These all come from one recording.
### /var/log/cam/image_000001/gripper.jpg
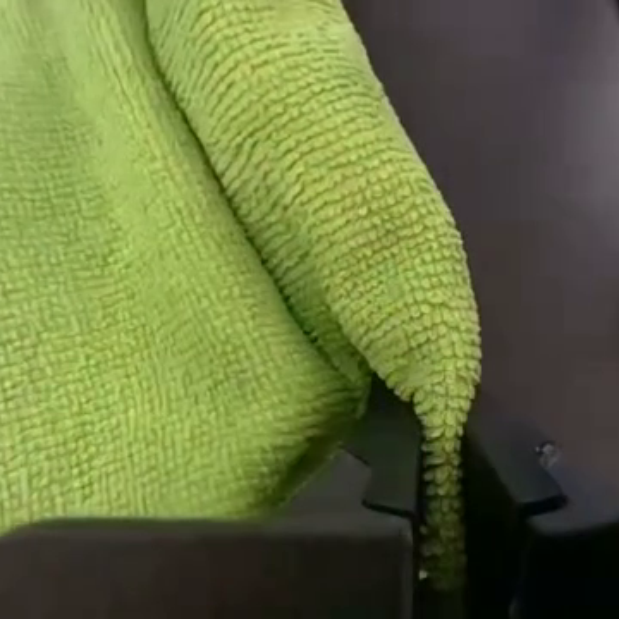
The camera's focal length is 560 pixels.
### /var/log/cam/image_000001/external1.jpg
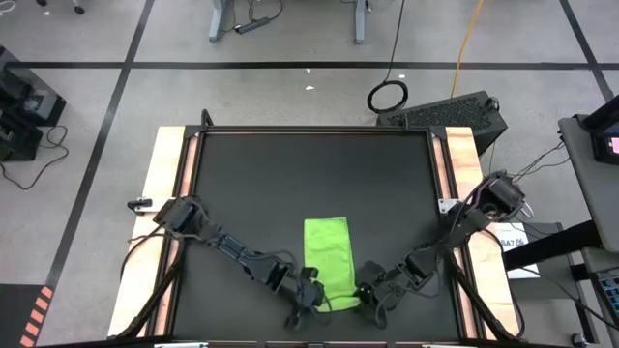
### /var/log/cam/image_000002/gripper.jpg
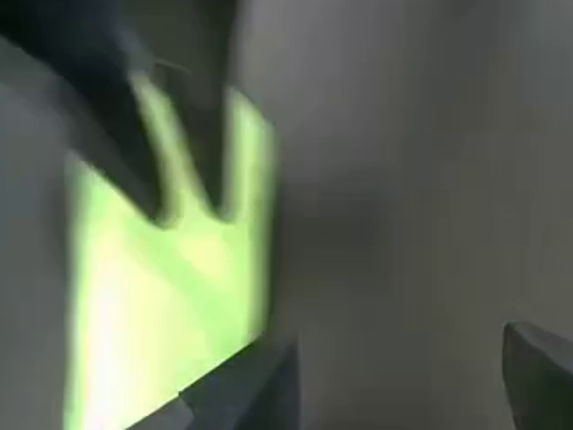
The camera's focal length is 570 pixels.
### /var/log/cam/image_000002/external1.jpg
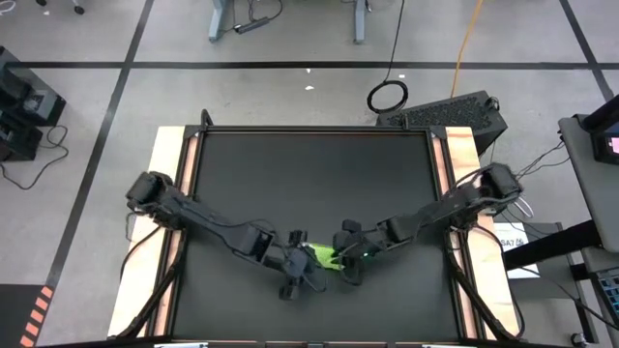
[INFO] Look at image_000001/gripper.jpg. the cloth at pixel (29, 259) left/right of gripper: left
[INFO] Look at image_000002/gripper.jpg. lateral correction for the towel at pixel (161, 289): left
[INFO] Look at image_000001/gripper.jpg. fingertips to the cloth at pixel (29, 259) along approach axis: 0.007m
